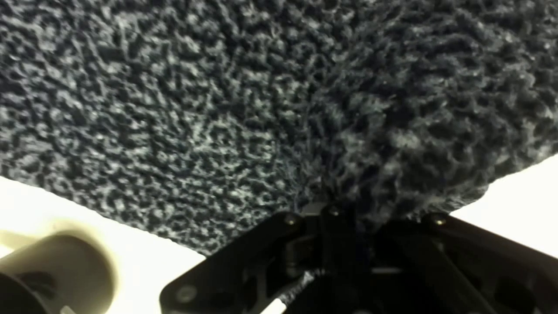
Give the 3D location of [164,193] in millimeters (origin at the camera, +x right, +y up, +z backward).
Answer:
(-93, -28, -253)

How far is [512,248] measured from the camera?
0.103m

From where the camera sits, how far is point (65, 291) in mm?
294

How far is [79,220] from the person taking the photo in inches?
12.71

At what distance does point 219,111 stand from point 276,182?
2.69 inches

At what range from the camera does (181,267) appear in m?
0.315

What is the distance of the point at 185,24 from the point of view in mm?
204

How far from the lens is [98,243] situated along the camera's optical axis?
0.328 meters

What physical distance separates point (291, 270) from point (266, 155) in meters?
0.116

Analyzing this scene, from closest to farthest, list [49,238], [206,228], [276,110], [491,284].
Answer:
[491,284] < [276,110] < [206,228] < [49,238]

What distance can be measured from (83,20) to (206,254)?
0.641 ft

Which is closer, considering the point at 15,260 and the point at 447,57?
the point at 447,57

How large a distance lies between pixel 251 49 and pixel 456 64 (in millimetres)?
124

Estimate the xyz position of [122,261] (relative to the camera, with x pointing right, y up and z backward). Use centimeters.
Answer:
(-16.3, -10.6, -32.9)

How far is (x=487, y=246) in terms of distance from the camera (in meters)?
0.105

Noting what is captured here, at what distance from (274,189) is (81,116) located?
0.153 metres

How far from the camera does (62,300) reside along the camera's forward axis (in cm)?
28.9

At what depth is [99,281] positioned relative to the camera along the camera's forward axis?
12.74 inches

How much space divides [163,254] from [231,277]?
253 mm

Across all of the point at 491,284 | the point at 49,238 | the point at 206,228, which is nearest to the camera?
the point at 491,284

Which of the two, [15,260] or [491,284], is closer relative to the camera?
[491,284]

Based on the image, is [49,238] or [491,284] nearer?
[491,284]

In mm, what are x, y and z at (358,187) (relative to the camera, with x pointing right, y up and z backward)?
(29, -11, -121)
